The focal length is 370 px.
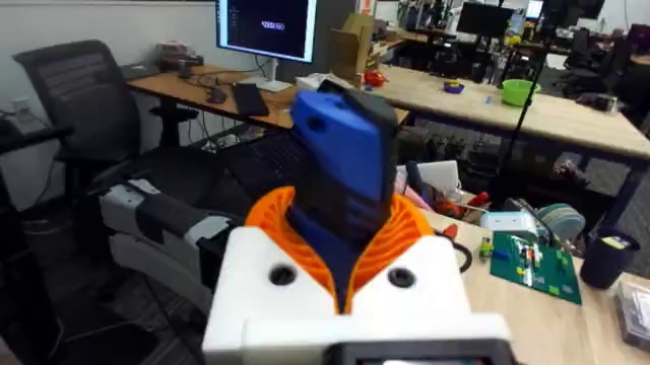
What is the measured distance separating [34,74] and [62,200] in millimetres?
996

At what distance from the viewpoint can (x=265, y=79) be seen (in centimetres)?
217.4

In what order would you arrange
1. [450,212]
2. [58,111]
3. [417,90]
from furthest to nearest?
[417,90] > [58,111] > [450,212]

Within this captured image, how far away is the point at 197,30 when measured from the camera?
2612 mm

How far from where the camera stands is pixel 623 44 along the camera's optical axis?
552.6 cm

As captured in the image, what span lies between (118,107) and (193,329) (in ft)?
3.527

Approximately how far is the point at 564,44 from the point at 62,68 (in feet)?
24.363

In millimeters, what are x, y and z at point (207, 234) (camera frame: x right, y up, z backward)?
(-139, -66, -423)

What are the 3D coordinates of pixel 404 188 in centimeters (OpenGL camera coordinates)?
(21.7, -3.2, -107.0)

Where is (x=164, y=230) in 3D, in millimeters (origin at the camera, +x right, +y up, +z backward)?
(-197, -64, -443)

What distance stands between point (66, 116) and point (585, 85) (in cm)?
684.1

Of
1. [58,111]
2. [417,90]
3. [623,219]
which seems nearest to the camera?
[58,111]

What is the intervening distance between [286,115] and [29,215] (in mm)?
1538

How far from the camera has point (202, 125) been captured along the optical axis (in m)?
2.948

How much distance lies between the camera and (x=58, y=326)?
1303mm

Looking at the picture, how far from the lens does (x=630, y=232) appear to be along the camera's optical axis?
9.115ft

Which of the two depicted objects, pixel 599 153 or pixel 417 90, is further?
pixel 417 90

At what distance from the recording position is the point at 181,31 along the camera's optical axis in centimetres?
250.2

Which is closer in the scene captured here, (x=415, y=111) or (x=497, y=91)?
(x=415, y=111)

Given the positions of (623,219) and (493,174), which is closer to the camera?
(493,174)

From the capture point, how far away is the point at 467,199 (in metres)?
1.149

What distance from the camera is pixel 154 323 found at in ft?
5.194

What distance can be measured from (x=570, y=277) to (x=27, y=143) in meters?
1.368
